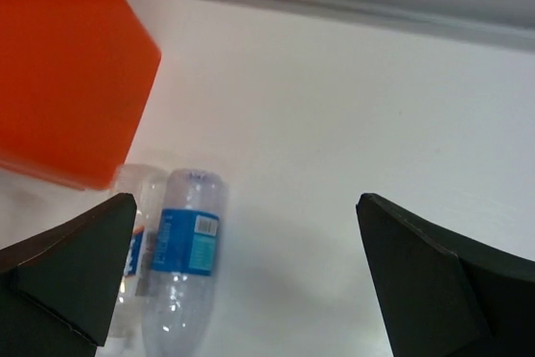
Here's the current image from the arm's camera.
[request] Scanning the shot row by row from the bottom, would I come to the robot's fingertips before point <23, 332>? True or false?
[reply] False.
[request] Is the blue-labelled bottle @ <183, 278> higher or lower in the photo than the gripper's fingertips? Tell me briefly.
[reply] In the photo, the blue-labelled bottle @ <183, 278> appears lower than the gripper's fingertips.
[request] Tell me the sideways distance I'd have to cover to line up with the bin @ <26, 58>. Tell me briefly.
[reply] Roughly 8 inches to the left.
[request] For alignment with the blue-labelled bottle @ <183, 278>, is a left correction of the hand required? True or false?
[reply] true
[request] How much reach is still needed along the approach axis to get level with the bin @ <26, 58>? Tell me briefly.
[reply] Roughly 8 inches.
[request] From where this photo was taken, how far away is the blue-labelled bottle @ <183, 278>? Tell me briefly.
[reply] Roughly 15 inches from the viewpoint.
